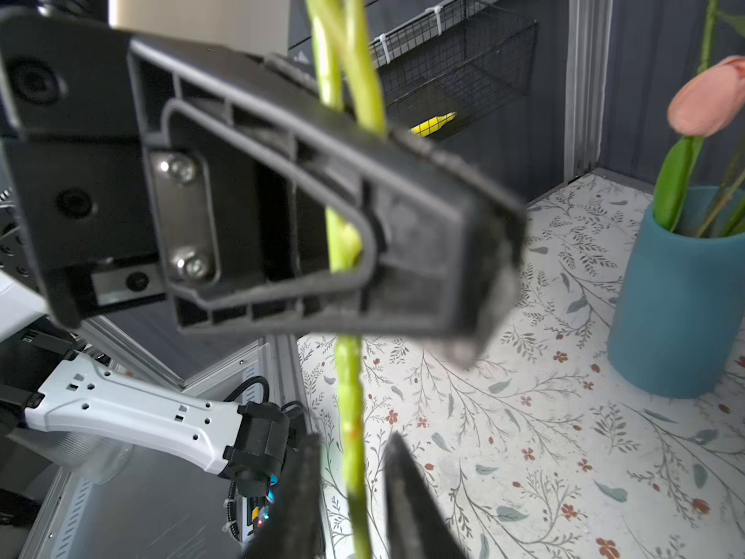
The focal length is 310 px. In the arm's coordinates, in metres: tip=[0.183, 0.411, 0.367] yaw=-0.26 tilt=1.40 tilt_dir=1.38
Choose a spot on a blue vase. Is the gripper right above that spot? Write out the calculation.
Blue vase: at (688, 284)
Going straight down, the gripper lands at: (350, 450)
Error right in the image: about 0.243 m
Error up in the image: about 0.157 m
Image right, in the arm's axes = (cos(yaw), sin(yaw)) = (cos(-0.26), sin(-0.26)) = (0.966, -0.257)
Image up, in the arm's axes = (-sin(yaw), cos(yaw)) = (0.257, 0.966)
Move = error right * image right + error up * image up = 0.243 * (0.966, -0.257) + 0.157 * (0.257, 0.966) = (0.275, 0.089) m
Target = tip + move = (0.183, 0.411) + (0.275, 0.089) = (0.458, 0.500) m
Distance to move = sqrt(0.275^2 + 0.089^2) = 0.289 m
Lined up (within 0.02 m)? 0.289 >= 0.02, so no
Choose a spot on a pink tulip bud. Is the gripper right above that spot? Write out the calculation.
Pink tulip bud: at (707, 103)
Going straight down, the gripper lands at: (350, 450)
Error right in the image: about 0.233 m
Error up in the image: about 0.173 m
Image right, in the arm's axes = (cos(yaw), sin(yaw)) = (cos(-0.26), sin(-0.26)) = (0.966, -0.257)
Image up, in the arm's axes = (-sin(yaw), cos(yaw)) = (0.257, 0.966)
Move = error right * image right + error up * image up = 0.233 * (0.966, -0.257) + 0.173 * (0.257, 0.966) = (0.270, 0.107) m
Target = tip + move = (0.183, 0.411) + (0.270, 0.107) = (0.453, 0.518) m
Distance to move = sqrt(0.270^2 + 0.107^2) = 0.290 m
Lined up (within 0.02 m)? 0.290 >= 0.02, so no
